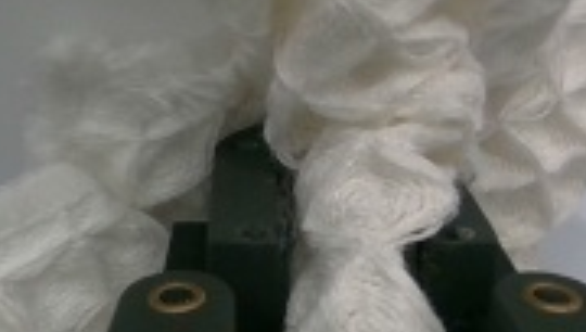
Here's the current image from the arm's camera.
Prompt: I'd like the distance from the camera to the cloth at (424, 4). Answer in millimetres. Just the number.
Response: 84

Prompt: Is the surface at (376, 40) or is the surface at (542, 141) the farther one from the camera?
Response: surface at (542, 141)

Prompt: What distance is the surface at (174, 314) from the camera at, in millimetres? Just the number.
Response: 69

